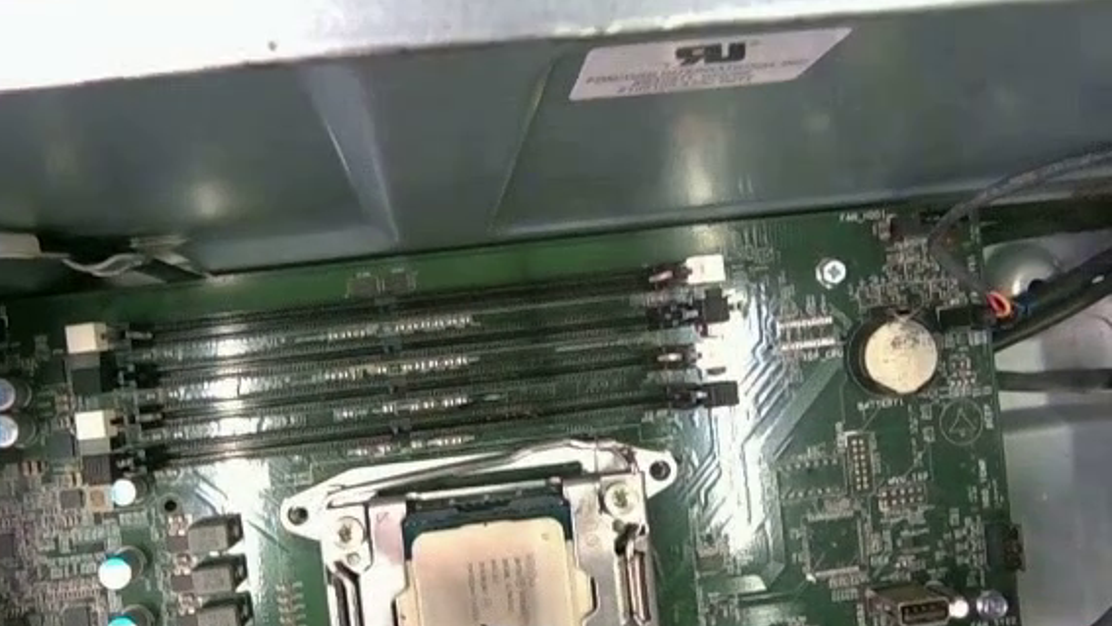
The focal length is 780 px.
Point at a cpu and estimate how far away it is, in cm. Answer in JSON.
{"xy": [481, 581], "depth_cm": 19.7}
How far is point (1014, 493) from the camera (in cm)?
22.8
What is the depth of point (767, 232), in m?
0.208
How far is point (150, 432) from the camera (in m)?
0.194
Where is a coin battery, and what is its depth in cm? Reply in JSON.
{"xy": [891, 356], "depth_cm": 20.4}
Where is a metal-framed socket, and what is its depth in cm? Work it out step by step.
Pixel: (371, 607)
Edge pixels: (329, 604), (651, 571)
Size in the image = sqrt((651 - 329)**2 + (604 - 571)**2) = 324 px
True size ~ 8.3 cm
Distance = focal length * true size / size in the image = 780 * 8.3 / 324 = 20.0 cm
